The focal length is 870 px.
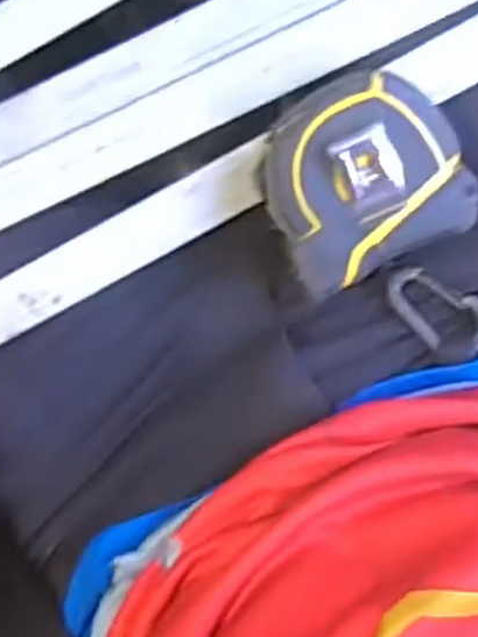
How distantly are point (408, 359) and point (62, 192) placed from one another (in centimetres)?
16.6

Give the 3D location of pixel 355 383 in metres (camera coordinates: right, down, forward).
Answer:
(0.047, 0.026, 0.359)

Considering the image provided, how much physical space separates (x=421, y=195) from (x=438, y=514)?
0.129 metres

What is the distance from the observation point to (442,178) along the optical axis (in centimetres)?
35.0

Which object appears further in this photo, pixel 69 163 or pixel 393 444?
pixel 69 163

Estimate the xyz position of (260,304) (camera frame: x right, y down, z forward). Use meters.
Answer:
(0.010, -0.007, 0.392)

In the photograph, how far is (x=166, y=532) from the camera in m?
0.366

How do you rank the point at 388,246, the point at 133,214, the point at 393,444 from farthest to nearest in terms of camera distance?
the point at 133,214, the point at 388,246, the point at 393,444

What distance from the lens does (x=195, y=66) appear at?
37.4cm

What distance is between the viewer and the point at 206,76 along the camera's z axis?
14.72 inches

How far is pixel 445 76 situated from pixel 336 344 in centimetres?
12.6

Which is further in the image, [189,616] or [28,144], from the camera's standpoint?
[28,144]

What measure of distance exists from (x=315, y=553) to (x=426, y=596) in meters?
0.050

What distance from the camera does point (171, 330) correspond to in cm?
39.1

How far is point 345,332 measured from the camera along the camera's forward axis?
1.218 feet

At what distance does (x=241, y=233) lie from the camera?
0.388m

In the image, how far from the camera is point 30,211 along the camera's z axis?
1.259 feet

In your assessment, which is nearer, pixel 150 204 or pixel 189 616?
pixel 189 616

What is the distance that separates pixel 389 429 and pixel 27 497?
0.178 metres

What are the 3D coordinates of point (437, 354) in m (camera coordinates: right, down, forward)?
(0.081, 0.015, 0.361)

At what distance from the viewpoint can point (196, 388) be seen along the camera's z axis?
0.378m

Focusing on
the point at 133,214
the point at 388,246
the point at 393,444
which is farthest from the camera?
the point at 133,214

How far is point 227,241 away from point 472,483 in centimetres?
15.4
